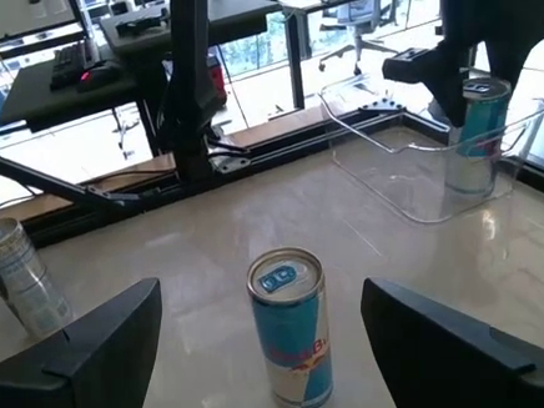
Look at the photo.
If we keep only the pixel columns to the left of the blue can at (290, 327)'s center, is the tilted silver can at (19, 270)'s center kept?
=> yes
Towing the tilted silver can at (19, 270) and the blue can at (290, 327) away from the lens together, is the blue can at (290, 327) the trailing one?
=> yes
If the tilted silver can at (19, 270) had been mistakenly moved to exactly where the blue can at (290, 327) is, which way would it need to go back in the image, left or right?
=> left
